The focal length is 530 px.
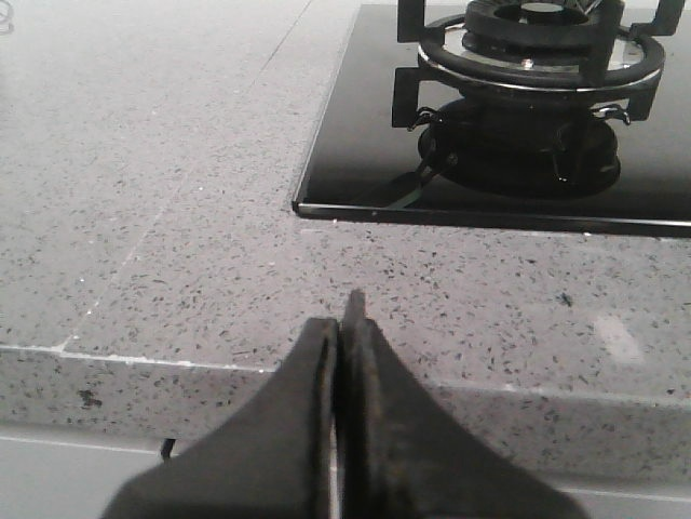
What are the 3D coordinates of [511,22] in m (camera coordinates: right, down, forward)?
(0.112, -0.145, 0.363)

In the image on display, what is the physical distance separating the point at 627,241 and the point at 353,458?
174mm

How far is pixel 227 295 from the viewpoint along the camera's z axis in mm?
191

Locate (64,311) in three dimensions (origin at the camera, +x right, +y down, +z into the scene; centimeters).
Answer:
(-9.8, 2.6, 18.5)

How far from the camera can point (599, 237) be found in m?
0.220

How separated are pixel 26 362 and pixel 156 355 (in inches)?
1.70

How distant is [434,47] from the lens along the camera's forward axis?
0.392 meters

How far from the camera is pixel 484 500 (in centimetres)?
5.7

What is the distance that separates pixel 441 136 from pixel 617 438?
18.3 centimetres

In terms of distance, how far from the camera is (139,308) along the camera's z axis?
0.186 metres

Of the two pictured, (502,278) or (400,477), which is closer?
(400,477)

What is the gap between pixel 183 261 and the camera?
20.8cm

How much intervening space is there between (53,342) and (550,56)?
33.6 centimetres

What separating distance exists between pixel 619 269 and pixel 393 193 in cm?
9.8

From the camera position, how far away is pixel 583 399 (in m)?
0.153

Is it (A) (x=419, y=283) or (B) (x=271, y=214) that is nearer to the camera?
(A) (x=419, y=283)

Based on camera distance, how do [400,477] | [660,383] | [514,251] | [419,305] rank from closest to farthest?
[400,477], [660,383], [419,305], [514,251]

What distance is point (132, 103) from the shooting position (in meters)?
0.350

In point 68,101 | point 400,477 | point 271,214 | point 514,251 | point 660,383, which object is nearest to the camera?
point 400,477

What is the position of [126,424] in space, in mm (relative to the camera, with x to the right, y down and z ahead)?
(-73, 63, 178)

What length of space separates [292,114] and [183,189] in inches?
4.14

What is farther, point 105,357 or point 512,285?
point 512,285

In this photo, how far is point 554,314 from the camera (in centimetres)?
18.2
